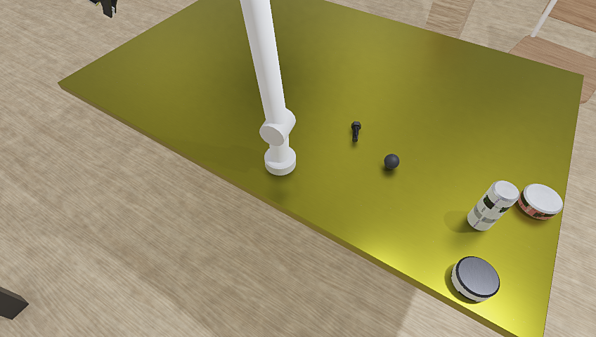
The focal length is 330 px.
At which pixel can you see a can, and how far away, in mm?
(540, 201), 765 mm

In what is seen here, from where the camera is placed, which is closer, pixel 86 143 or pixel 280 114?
pixel 280 114

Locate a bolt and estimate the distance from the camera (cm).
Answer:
(355, 130), 93.0 cm

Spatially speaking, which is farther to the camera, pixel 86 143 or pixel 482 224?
pixel 86 143

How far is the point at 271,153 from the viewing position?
0.824 meters

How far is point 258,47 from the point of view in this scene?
0.588 metres

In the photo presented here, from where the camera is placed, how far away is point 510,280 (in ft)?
2.257

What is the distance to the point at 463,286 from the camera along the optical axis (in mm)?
649

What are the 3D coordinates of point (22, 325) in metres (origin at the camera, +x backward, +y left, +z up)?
(-1.371, 1.154, -0.659)

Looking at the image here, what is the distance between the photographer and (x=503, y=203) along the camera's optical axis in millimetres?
662

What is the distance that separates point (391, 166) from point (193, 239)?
1130 mm

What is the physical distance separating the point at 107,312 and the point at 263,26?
1.422 meters

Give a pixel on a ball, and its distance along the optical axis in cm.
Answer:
(391, 161), 84.1 cm

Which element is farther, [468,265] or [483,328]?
[483,328]

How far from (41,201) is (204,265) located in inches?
39.29

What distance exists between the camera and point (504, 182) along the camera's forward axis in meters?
0.679

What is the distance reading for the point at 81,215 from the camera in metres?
1.693

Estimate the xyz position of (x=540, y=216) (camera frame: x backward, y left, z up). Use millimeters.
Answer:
(-764, -567, -112)

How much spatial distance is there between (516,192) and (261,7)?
1.985ft

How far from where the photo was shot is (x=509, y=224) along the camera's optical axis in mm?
769
